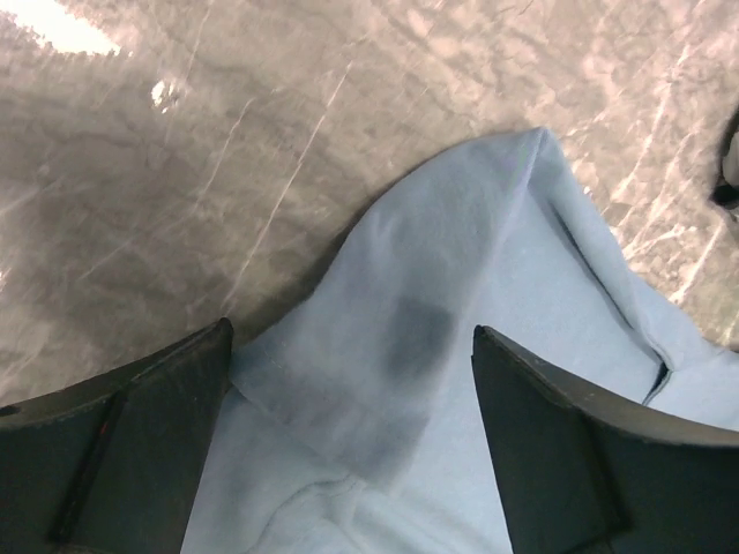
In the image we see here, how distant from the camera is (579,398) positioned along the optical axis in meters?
0.085

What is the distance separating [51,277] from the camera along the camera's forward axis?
12.3 centimetres

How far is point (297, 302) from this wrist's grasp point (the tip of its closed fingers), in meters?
0.026

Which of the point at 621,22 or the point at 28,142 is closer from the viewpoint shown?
the point at 28,142

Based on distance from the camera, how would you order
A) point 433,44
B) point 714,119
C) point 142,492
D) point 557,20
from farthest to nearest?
point 714,119, point 557,20, point 433,44, point 142,492

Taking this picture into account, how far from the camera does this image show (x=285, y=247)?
0.154 m

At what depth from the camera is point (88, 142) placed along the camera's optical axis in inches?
4.63

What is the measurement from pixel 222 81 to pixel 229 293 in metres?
0.065

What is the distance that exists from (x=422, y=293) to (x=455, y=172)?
0.159ft

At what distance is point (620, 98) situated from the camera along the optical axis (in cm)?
21.5

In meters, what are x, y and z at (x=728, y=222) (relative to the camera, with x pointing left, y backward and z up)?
(-0.251, -0.311, 0.040)

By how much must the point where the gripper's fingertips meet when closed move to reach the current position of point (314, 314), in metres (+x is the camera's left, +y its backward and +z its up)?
(0.013, -0.014, 0.005)

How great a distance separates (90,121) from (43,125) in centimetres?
1.0

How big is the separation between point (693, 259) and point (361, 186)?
0.264 metres

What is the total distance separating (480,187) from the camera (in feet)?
0.578

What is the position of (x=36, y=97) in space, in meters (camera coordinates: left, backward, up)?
(0.081, -0.110, 0.045)

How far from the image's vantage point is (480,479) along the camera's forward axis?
258mm

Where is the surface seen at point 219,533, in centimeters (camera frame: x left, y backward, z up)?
(5.9, -17.9, -10.1)

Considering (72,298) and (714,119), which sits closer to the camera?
(72,298)

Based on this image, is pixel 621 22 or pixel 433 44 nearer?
pixel 433 44

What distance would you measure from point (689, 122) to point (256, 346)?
26.3 cm

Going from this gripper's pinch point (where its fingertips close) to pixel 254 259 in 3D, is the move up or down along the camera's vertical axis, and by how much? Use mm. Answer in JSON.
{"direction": "up", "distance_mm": 25}

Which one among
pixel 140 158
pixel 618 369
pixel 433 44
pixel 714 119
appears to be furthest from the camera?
pixel 618 369

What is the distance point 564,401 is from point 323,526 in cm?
16.2

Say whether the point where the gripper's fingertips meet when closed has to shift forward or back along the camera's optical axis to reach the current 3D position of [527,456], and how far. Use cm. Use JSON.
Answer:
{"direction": "back", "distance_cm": 5.1}

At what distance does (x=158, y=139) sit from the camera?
12.5 cm

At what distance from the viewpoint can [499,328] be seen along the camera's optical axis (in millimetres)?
224
